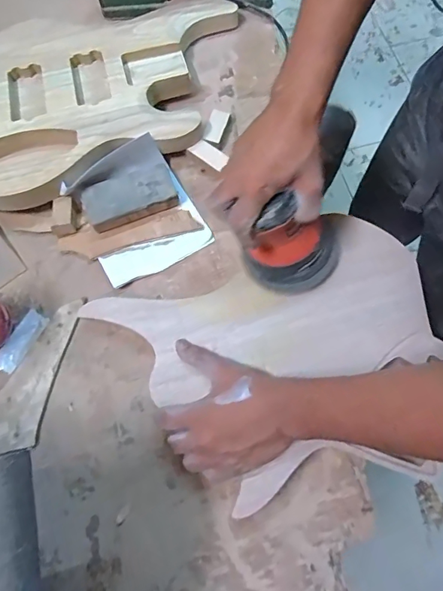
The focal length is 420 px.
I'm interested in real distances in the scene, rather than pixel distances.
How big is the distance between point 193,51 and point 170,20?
0.061m

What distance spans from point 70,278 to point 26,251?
0.073 meters

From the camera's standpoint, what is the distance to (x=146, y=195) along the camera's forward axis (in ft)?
1.909

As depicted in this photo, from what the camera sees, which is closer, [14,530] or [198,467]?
[14,530]

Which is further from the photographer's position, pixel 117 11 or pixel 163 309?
pixel 117 11

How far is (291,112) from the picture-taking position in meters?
0.359

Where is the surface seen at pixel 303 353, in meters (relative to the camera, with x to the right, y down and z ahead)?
(0.095, 0.058, 0.503)

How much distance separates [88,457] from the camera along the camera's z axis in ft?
1.744

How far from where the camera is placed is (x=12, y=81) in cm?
58.7

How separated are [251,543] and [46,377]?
29.3 cm

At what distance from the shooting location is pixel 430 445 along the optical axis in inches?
12.93

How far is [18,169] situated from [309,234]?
412 mm

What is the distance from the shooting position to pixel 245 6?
0.638 metres

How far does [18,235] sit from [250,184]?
0.363m

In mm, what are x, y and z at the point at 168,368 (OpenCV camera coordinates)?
(-59, 74, 507)

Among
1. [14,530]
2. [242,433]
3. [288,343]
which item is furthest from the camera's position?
[288,343]

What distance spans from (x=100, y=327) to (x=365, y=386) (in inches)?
12.93

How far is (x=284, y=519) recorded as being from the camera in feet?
1.688

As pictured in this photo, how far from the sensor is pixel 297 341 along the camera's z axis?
0.507 metres

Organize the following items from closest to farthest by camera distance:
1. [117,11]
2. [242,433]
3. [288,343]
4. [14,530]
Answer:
[14,530], [242,433], [288,343], [117,11]

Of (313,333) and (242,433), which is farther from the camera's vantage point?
(313,333)

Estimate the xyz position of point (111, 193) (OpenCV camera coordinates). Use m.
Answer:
(-0.153, -0.146, 0.572)

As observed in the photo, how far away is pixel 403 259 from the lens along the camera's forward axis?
519 mm
